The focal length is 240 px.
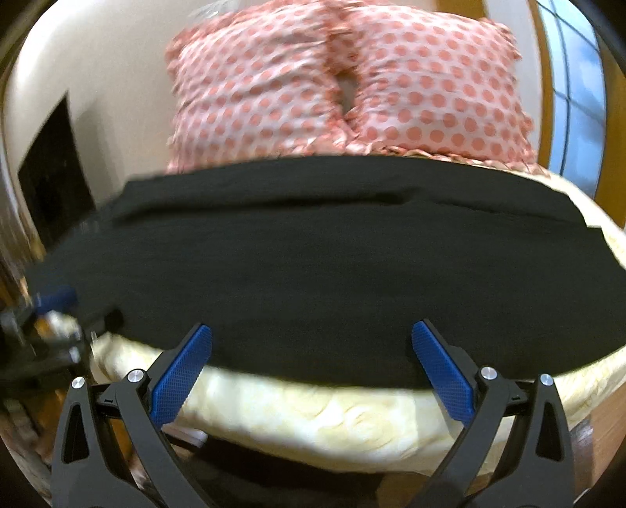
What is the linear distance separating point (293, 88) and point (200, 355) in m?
0.51

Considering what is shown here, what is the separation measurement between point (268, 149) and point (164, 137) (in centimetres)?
46.1

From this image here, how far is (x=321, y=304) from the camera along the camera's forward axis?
13.4 cm

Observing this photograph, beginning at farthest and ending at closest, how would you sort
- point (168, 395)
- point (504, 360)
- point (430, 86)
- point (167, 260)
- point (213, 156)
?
point (213, 156) > point (430, 86) > point (167, 260) > point (504, 360) > point (168, 395)

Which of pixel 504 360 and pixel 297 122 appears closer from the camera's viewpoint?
pixel 504 360

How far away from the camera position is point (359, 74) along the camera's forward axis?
1.374 feet

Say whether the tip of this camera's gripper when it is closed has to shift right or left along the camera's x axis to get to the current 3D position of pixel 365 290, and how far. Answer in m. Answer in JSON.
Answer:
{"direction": "right", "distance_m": 0.030}

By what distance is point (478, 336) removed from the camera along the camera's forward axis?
0.329ft

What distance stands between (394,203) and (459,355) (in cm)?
19.1

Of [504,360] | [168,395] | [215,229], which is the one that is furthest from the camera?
[215,229]

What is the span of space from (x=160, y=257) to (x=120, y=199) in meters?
0.37

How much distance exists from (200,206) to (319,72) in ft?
1.27

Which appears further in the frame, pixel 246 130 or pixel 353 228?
pixel 246 130

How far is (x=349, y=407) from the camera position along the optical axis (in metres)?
0.09

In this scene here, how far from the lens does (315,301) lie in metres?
0.14

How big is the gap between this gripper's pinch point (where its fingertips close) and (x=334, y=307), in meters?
0.01

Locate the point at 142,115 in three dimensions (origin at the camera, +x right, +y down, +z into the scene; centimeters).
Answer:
(-59.0, -48.8, 57.6)

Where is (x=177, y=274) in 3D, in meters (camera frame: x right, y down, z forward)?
(-0.112, 0.016, 0.178)

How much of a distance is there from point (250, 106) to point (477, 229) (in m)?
0.49

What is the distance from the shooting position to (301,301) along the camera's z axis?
138 millimetres

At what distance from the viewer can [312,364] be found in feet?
0.35

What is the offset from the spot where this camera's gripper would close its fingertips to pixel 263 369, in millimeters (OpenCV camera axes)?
(-25, 20, -21)

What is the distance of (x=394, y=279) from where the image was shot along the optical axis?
14.1 cm

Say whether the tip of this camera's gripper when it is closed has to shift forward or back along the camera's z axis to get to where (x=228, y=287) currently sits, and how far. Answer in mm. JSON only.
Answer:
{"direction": "forward", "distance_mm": 27}

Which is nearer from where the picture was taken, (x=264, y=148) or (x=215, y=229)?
(x=215, y=229)

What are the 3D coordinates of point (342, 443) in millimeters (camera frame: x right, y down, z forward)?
(13, 79, 78)

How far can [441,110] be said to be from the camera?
1.136ft
